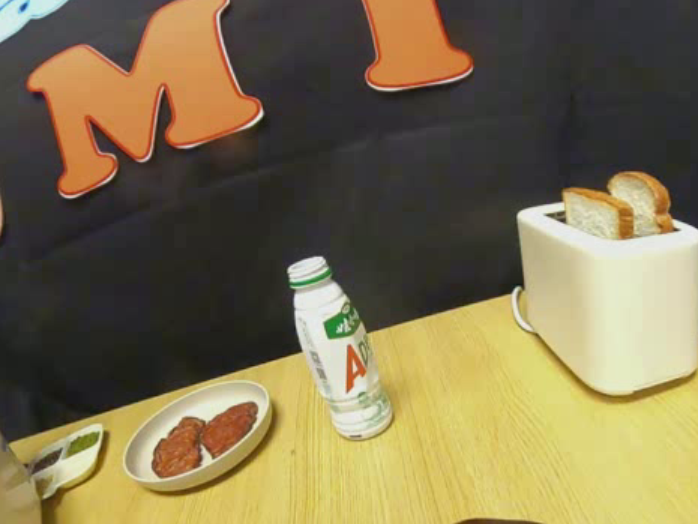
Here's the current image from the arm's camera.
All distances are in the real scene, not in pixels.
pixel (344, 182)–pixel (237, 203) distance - 6 in
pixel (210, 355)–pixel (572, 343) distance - 23 in
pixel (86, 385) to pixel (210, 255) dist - 16 in
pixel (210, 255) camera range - 29 in
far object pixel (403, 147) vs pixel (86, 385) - Pixel (86, 385)
